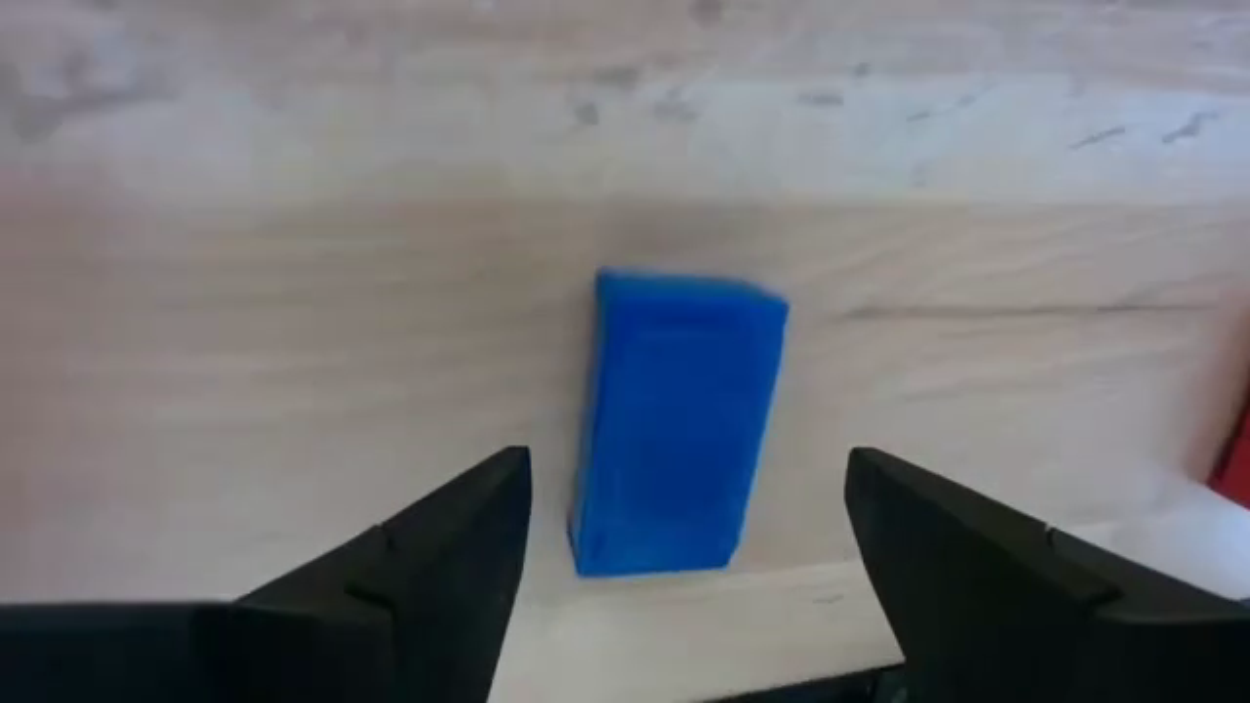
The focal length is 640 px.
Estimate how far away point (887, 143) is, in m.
0.12
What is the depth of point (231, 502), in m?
0.12
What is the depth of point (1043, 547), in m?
0.07
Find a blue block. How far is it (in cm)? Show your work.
Pixel: (678, 450)
Edge pixels: (583, 420), (762, 438)
Apparent size = √((762 - 583)² + (438 - 420)²) = 180 px
Physical size ≈ 3.7 cm
Depth = focal length × physical size / apparent size = 640 × 3.7 / 180 = 13.2 cm
